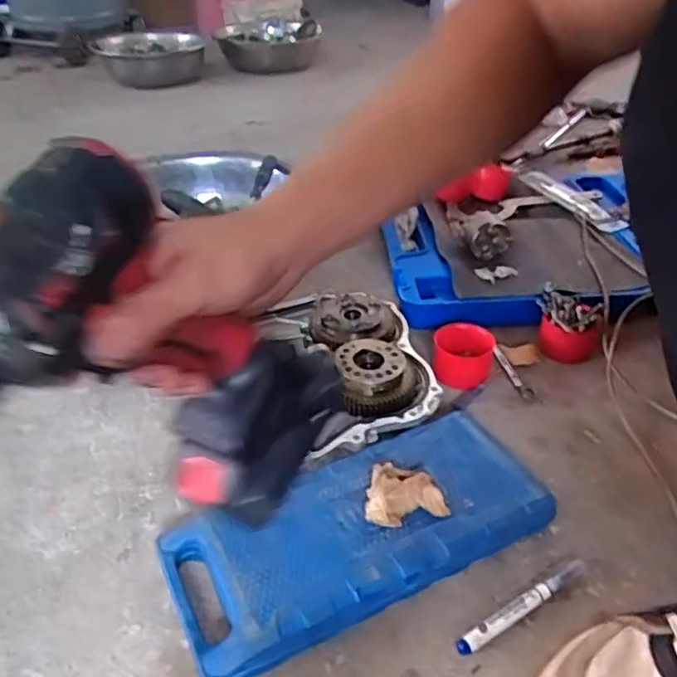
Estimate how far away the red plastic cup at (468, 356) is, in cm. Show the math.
Edges: (464, 322), (464, 390)
True size parallel to the image plane ≈ 7.7 cm
Apparent size = 390 − 322 = 68 px
Focal length ≈ 630 px
Depth = focal length × true size / apparent size = 630 × 7.7 / 68 = 71.3 cm
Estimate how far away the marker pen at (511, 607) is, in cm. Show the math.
Edges: (457, 652), (583, 562)
True size parallel to the image plane ≈ 11.9 cm
Apparent size = √((583 − 457)² + (652 − 562)²) = 155 px
Depth = focal length × true size / apparent size = 630 × 11.9 / 155 = 48.4 cm
